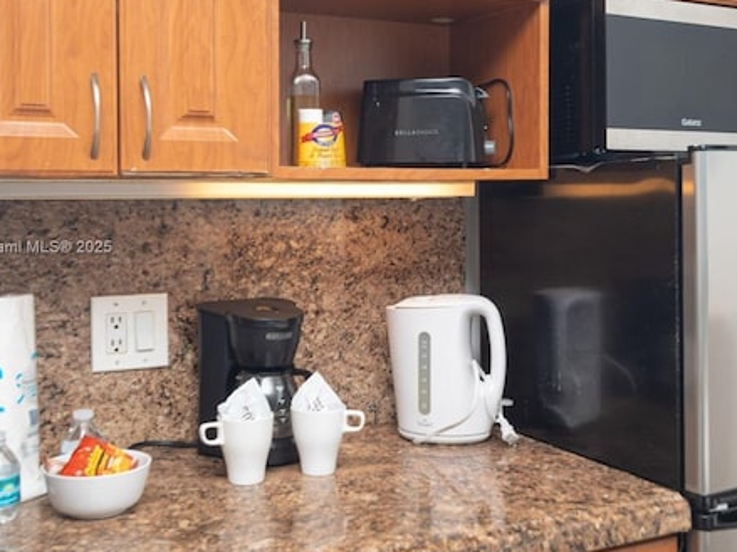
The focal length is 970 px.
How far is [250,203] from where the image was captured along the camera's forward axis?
1.88m

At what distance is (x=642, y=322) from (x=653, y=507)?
30cm

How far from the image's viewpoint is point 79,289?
1749 mm

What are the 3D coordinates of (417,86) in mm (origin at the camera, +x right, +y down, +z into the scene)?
(87, -341, 1733)

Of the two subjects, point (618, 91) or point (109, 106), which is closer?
point (109, 106)

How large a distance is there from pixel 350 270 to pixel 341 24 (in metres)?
0.49

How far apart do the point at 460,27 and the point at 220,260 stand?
26.7 inches

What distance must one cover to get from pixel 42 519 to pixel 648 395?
97 centimetres

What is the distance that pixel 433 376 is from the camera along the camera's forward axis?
1.84m

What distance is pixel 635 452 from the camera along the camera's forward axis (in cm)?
163

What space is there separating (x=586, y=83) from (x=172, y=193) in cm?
77

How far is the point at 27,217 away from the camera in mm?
1702

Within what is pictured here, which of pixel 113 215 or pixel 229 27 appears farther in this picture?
pixel 113 215

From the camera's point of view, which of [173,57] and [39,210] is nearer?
[173,57]

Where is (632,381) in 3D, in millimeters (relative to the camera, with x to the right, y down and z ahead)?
(443, 178, 1621)

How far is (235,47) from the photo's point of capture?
4.88 feet

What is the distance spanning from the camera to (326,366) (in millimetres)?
1967

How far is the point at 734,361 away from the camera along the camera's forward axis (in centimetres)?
151

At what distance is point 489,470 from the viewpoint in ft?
5.56

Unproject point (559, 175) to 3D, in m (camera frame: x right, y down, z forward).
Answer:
(0.35, -0.19, 1.77)

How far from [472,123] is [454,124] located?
0.12ft
